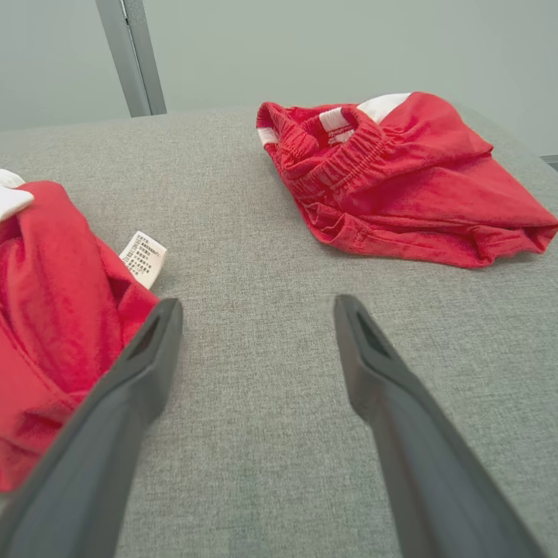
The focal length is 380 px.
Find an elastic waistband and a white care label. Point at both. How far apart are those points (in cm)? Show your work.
Elastic waistband: pixel (354, 163), depth ≈ 20.1 cm
White care label: pixel (143, 259), depth ≈ 20.8 cm
Difference in the image plane ≈ 12.3 cm
Depth difference = 20.8 - 20.1 = 0.7 cm
Distance = √(difference in the image plane² + depth difference²) = √(12.3² + 0.7²) = 12.3 cm
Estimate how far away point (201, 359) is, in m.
0.19
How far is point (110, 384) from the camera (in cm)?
7.7
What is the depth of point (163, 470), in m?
0.16
